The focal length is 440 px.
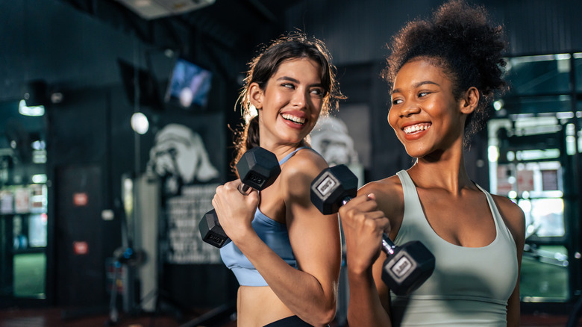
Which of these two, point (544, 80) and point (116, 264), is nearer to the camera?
point (116, 264)

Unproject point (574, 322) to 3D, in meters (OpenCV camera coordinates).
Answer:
(2.13, 1.20, 3.27)

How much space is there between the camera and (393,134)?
5469 millimetres

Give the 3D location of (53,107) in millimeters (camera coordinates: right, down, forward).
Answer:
(-1728, -410, 3168)

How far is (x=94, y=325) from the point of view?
11.8 ft

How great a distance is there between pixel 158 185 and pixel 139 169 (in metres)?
0.42

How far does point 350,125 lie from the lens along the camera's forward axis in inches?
224

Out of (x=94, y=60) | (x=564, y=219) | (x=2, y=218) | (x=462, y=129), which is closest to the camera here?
(x=462, y=129)

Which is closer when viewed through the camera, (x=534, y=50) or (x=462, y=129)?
(x=462, y=129)

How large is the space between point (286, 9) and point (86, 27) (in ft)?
9.69

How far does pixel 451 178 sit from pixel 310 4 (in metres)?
5.13

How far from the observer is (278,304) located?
1146mm

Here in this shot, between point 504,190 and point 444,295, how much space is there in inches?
195

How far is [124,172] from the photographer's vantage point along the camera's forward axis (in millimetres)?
4398

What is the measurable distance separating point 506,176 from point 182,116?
13.7 ft

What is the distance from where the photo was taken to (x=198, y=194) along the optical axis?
18.2ft

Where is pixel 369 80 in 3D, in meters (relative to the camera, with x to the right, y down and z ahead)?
(1.04, -1.10, 5.74)

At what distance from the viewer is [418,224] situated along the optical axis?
1.05m

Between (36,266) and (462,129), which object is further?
(36,266)

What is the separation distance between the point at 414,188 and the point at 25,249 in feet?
8.84

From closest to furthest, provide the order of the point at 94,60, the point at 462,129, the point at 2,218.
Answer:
1. the point at 462,129
2. the point at 2,218
3. the point at 94,60

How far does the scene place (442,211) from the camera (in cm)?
112

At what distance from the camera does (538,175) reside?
5348 millimetres
